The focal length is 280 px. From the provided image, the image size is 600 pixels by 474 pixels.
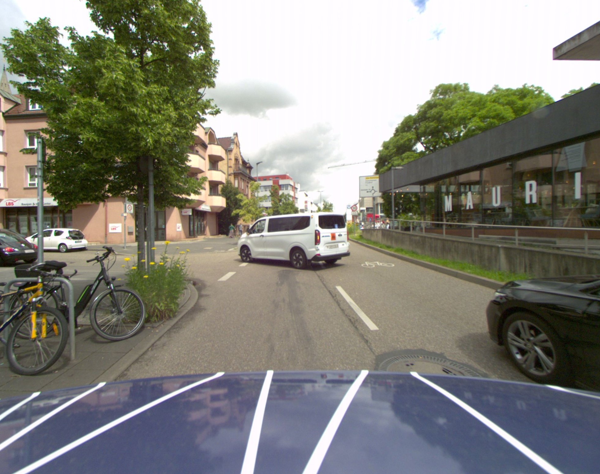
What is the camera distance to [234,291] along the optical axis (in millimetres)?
7206

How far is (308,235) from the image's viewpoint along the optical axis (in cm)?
938

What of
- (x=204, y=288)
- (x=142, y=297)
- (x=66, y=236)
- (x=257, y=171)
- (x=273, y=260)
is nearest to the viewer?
(x=142, y=297)

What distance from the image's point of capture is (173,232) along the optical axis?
872 inches

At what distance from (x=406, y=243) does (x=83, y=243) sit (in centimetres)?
1858

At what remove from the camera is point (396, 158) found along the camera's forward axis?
35849 mm

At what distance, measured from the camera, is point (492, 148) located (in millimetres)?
12714

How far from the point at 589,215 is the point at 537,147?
2.78 m

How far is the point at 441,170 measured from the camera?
15791mm

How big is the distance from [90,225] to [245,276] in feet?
57.4

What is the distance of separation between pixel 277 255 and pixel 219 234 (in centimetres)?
2525

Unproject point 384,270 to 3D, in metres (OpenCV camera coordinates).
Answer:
(2.82, 1.14, 9.94)

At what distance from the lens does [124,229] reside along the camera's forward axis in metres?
19.6

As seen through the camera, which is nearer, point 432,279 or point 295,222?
point 432,279

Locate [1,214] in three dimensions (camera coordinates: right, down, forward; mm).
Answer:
(-23542, -1748, 19569)

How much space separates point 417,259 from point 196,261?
31.9ft

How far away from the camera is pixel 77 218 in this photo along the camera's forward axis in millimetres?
19525

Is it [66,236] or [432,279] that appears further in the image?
[66,236]

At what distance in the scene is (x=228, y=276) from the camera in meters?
9.27

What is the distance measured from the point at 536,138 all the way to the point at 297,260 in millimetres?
9630

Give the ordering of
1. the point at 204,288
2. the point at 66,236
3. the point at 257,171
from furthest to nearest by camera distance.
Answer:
the point at 257,171, the point at 66,236, the point at 204,288

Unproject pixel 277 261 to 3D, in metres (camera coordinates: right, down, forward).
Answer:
(-0.91, 0.92, 10.55)

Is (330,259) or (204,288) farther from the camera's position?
(330,259)
